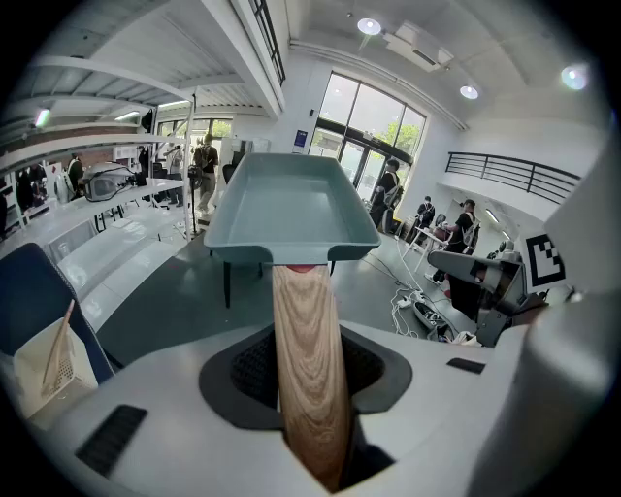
Q: What distance separates the surface at 372,120 from the camera (feet)? Round it. Return JSON.
A: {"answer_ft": 11}
Q: If you measured from the camera, how much farther would the surface at 287,124 be than the surface at 257,283 (feet)? Round it. Return JSON.
A: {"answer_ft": 7}
Q: How far into the scene is the surface at 303,119, counting from the camera (feet)? Round it. Return JSON.
A: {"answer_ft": 11}
Q: What's the depth of the surface at 371,135 in this frame (feet)? Round it. Return JSON.
A: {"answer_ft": 12}
Q: Please tell me the depth of the surface at 322,136 as seen from the camera. I need it in feet. Round it. Return JSON.
A: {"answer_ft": 12}
Q: Give the depth of the surface at 338,132 relative to the camera. I need it in feet. Round it. Return JSON.
A: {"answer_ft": 12}
Q: Work out how far the surface at 372,120 is from the surface at 322,136. I need it in feet. Round it. Return JSON.
A: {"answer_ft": 5}
